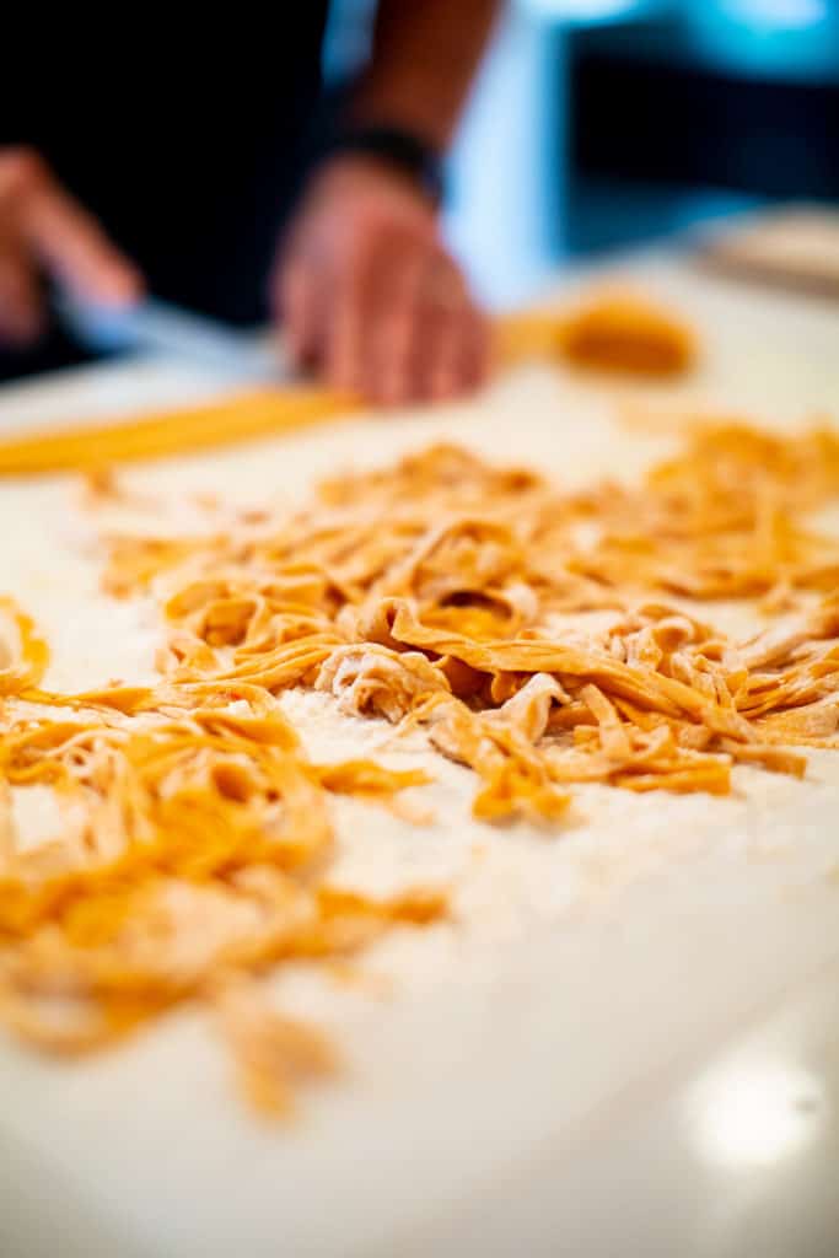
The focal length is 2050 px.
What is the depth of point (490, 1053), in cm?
58.0
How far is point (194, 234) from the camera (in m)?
1.092
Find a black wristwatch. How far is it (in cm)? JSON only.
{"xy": [388, 154], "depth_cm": 104.2}
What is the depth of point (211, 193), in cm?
109.0
